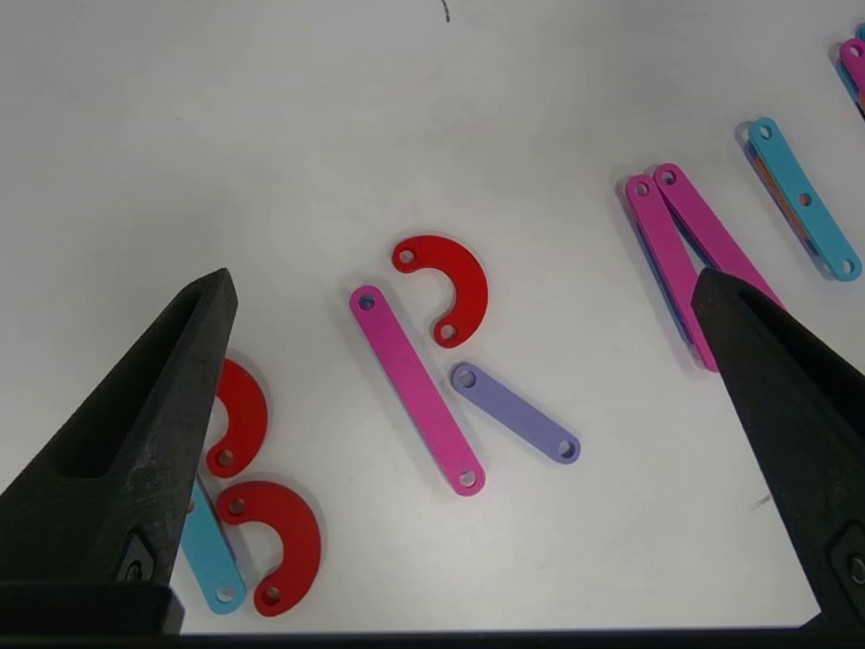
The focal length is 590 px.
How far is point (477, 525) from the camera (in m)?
0.34
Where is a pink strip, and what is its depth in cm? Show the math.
Pixel: (447, 443)
Edges: (358, 288), (475, 493)
Span in the image = √((475 − 358)² + (493 − 288)²) = 236 px
Actual span ≈ 13.2 cm
Distance = focal length × actual span / span in the image = 590 × 13.2 / 236 = 33.0 cm
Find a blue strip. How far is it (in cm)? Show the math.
Pixel: (826, 237)
Edges: (754, 123), (851, 280)
Span in the image = √((851 − 754)² + (280 − 123)²) = 185 px
Actual span ≈ 11.8 cm
Distance = focal length × actual span / span in the image = 590 × 11.8 / 185 = 37.6 cm
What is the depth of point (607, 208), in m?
0.37
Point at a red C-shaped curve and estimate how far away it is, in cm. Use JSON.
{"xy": [422, 251], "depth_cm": 35.1}
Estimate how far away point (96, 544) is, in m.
0.07
